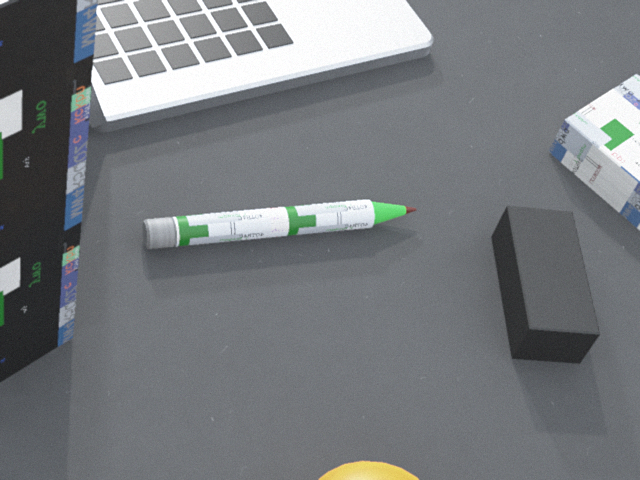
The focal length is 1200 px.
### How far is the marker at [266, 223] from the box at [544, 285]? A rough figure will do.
Approx. 0.14 m.

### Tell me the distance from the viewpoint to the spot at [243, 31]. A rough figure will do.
Approx. 0.66 m.

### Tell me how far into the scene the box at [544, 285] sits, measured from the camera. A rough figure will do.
Approx. 0.57 m.

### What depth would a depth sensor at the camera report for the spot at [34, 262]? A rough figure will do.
Approx. 0.46 m.

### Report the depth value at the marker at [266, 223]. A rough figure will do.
Approx. 0.58 m.

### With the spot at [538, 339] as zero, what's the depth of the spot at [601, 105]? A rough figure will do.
Approx. 0.10 m.

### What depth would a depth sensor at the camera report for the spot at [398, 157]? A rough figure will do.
Approx. 0.64 m.

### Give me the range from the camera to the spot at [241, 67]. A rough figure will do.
Approx. 0.64 m.

